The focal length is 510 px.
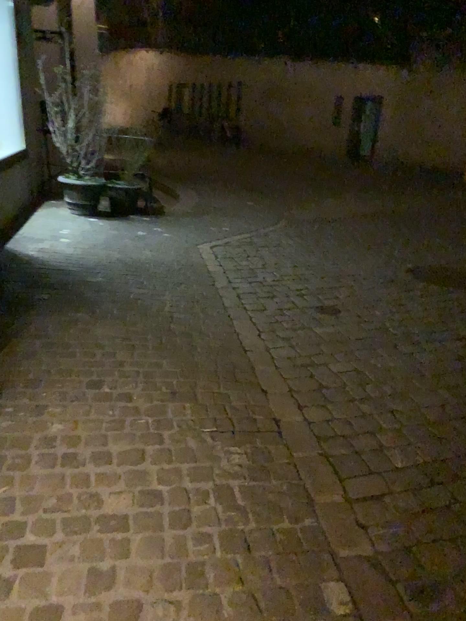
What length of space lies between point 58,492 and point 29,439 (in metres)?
0.34

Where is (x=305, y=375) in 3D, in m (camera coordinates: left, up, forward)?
(-0.40, -0.39, 2.79)

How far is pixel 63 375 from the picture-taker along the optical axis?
98.7 inches

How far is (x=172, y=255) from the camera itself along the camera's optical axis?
15.9 ft

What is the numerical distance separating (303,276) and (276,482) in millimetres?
2855

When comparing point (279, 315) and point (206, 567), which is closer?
point (206, 567)

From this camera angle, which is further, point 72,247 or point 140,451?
point 72,247

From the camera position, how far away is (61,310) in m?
3.27

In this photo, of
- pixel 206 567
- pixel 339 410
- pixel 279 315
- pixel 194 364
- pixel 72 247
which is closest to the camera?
pixel 206 567

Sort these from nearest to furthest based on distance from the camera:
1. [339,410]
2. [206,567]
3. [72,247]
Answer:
1. [206,567]
2. [339,410]
3. [72,247]

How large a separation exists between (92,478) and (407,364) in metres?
1.90

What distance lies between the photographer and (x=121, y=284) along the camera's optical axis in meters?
3.88

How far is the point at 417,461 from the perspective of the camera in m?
2.13

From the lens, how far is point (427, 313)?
12.2ft

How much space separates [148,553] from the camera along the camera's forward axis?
1.58 metres

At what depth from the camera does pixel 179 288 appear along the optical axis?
3.97 m

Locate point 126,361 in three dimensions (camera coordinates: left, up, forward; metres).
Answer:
(0.56, -0.31, 2.72)

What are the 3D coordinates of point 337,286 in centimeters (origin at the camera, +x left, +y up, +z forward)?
(-89, 15, 435)

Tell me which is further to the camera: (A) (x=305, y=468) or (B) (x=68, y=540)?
(A) (x=305, y=468)

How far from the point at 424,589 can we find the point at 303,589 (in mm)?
385

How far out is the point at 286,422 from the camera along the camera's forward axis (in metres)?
2.34

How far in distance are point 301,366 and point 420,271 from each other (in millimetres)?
2438

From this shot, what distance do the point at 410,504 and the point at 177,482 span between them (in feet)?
2.84
